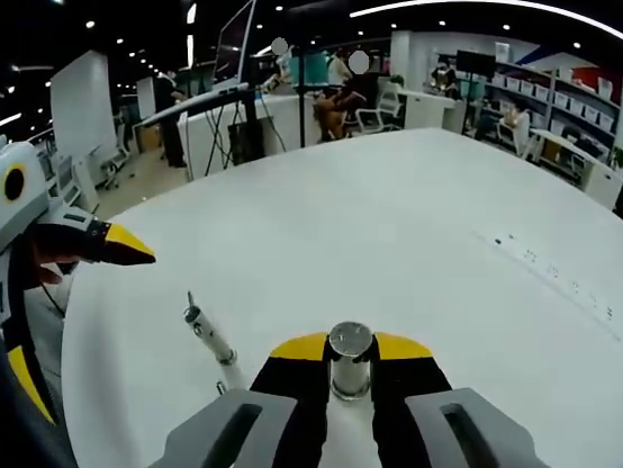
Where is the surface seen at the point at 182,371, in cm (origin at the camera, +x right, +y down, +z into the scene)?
(-11.2, 11.5, 15.5)

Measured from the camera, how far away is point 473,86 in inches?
102.47

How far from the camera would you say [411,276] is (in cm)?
22.5

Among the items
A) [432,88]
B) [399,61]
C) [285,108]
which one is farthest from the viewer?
[399,61]

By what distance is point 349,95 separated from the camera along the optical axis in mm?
2063

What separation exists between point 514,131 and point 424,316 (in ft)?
13.12

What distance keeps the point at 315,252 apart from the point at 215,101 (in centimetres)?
47.3

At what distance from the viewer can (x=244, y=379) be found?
15.4cm

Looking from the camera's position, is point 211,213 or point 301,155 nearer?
point 211,213

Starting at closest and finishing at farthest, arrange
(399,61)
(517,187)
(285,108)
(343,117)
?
(517,187)
(285,108)
(343,117)
(399,61)

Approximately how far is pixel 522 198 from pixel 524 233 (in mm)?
150

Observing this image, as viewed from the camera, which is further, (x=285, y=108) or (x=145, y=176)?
(x=145, y=176)

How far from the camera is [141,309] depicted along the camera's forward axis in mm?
205

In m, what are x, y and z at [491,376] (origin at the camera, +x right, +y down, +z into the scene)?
(0.139, 0.117, 0.124)

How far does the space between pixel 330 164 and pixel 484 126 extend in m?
4.29

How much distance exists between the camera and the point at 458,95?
2.96m

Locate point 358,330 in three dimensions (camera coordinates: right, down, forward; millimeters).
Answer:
(21, 46, 106)

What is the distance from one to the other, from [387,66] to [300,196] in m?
6.15

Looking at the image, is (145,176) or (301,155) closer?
(301,155)

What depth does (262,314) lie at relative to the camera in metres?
0.20

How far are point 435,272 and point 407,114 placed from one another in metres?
3.47

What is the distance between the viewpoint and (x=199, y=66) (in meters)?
3.67

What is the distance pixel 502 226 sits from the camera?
275 mm
